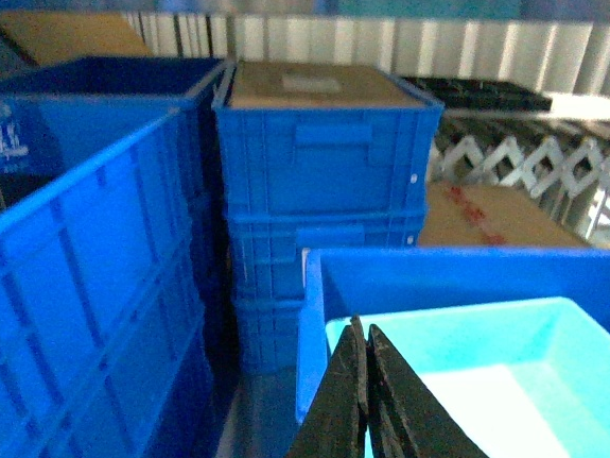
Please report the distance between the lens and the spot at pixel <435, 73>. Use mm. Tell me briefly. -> The spot at pixel <435, 73> sits 1712 mm from the camera.
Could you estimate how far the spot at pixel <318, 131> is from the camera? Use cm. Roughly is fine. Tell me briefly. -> Measured from the camera, the spot at pixel <318, 131> is 59 cm away.
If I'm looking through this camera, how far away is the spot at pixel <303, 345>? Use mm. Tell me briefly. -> From where the picture was taken, the spot at pixel <303, 345> is about 375 mm away.
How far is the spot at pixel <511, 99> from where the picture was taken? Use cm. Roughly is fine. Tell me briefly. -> From the lens, the spot at pixel <511, 99> is about 122 cm away.
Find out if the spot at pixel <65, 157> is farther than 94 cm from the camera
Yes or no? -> No.
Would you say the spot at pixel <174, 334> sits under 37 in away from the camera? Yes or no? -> Yes.
